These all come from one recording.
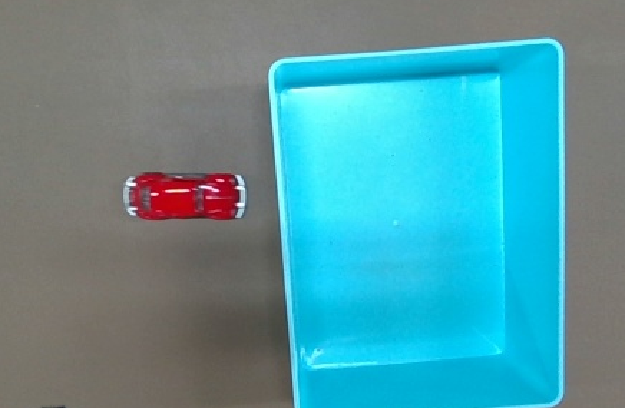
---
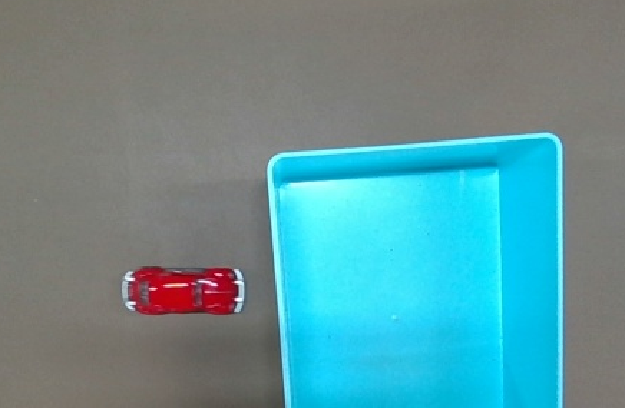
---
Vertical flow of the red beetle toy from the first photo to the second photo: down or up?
down
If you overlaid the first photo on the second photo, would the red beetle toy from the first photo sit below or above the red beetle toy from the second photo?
above
